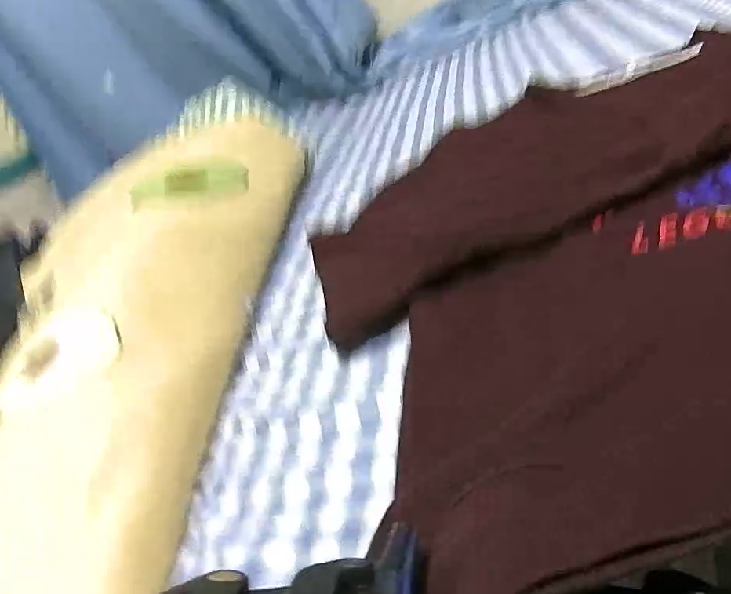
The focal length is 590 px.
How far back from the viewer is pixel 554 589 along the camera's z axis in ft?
0.27

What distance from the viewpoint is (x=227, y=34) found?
4.049 feet

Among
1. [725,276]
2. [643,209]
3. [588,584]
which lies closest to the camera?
[588,584]

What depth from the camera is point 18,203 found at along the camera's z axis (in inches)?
50.27

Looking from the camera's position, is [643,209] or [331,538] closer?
[331,538]

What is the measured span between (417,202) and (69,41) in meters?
1.27

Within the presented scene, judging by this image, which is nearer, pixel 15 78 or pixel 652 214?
pixel 652 214

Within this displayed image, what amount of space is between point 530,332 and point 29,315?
1.780 feet

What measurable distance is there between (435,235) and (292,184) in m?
0.38

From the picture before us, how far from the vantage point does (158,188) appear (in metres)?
0.63

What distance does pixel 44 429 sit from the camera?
353 millimetres

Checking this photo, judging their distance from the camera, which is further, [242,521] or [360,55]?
[360,55]

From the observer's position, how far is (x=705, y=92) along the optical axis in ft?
1.39

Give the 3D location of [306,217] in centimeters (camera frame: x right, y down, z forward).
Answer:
(-7.2, -9.6, 70.3)

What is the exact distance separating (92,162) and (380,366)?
4.627ft

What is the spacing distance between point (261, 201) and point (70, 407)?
0.38 m

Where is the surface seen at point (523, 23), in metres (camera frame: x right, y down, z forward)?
(0.296, -0.569, 1.069)

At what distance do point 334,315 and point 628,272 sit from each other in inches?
8.12

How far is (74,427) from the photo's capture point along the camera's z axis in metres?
0.36

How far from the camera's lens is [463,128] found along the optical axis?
61.5 centimetres

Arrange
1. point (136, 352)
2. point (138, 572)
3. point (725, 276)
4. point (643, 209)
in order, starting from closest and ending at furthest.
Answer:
1. point (725, 276)
2. point (138, 572)
3. point (643, 209)
4. point (136, 352)

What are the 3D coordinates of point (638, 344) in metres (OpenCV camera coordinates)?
(0.125, 0.019, 0.249)

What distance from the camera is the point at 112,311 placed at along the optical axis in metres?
0.44
